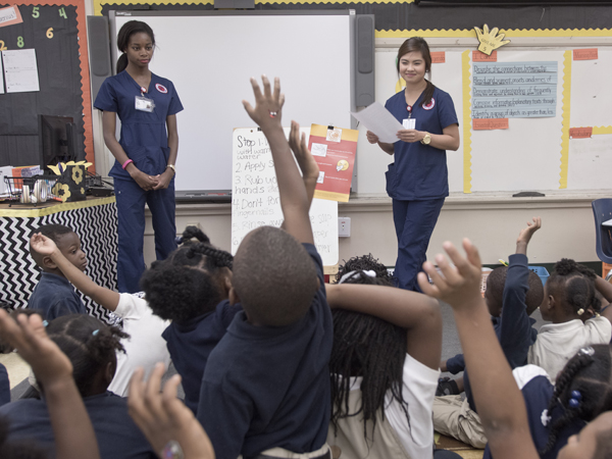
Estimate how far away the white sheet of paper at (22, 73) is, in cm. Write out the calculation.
Edge pixels: (17, 49), (22, 92)
True size ≈ 29.6 cm
Apparent size = √((22 - 17)² + (92 - 49)²) = 43 px
Focal length ≈ 470 px
Depth = focal length × true size / apparent size = 470 × 29.6 / 43 = 323.5 cm
